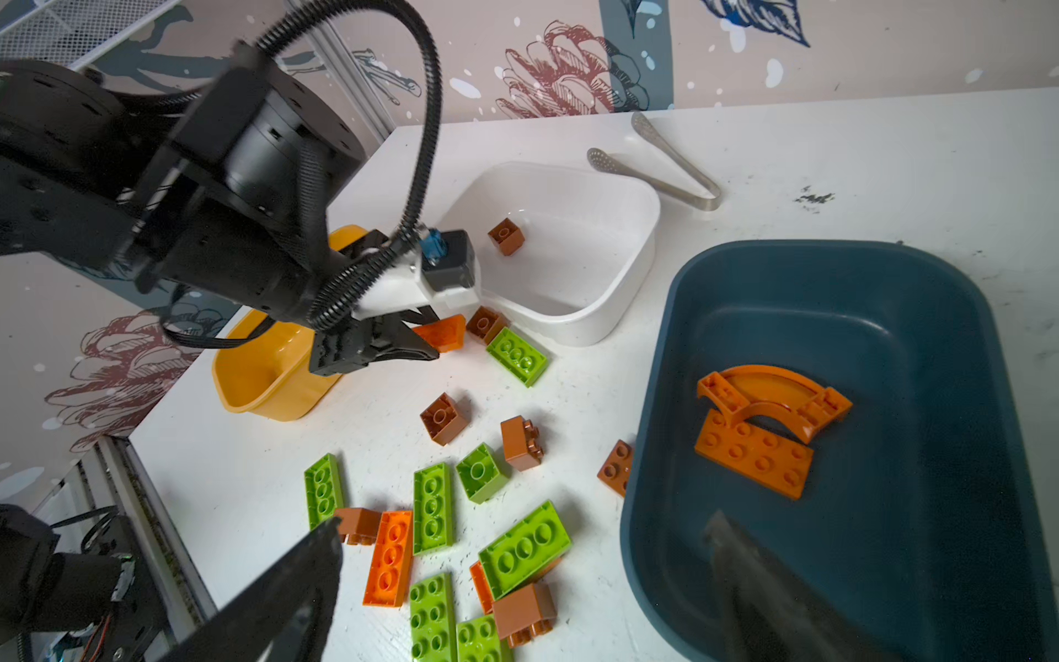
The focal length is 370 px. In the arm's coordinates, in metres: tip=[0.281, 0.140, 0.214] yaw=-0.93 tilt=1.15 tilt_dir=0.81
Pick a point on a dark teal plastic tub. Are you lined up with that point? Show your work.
Dark teal plastic tub: pixel (910, 532)
Going straight down, the gripper lands at: (636, 591)
Offset right in the picture ~ 0.158 m
Offset up in the picture ~ 0.021 m
Picture right, in the arm's axes = (cos(yaw), sin(yaw)) = (cos(-0.93), sin(-0.93)) = (0.598, -0.802)
Picture up, in the arm's axes = (-sin(yaw), cos(yaw)) = (0.802, 0.598)
Move = offset right * picture right + offset up * picture up = 0.158 * (0.598, -0.802) + 0.021 * (0.802, 0.598) = (0.111, -0.114) m
New position = tip + move = (0.281, 0.140) + (0.111, -0.114) = (0.392, 0.026) m
Length of the move = sqrt(0.111**2 + (-0.114)**2) = 0.159 m
Lined up (within 0.02 m)? 0.159 >= 0.02, so no
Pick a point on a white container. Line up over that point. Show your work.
White container: pixel (564, 288)
Going straight down, the gripper lands at: (636, 591)
Offset right in the picture ~ -0.028 m
Offset up in the picture ~ 0.254 m
Picture right, in the arm's axes = (cos(yaw), sin(yaw)) = (cos(-0.93), sin(-0.93)) = (0.598, -0.802)
Picture up, in the arm's axes = (-sin(yaw), cos(yaw)) = (0.802, 0.598)
Move = offset right * picture right + offset up * picture up = -0.028 * (0.598, -0.802) + 0.254 * (0.802, 0.598) = (0.187, 0.174) m
New position = tip + move = (0.281, 0.140) + (0.187, 0.174) = (0.468, 0.314) m
Length of the move = sqrt(0.187**2 + 0.174**2) = 0.255 m
Lined up before the move (within 0.02 m)? 0.255 >= 0.02, so no
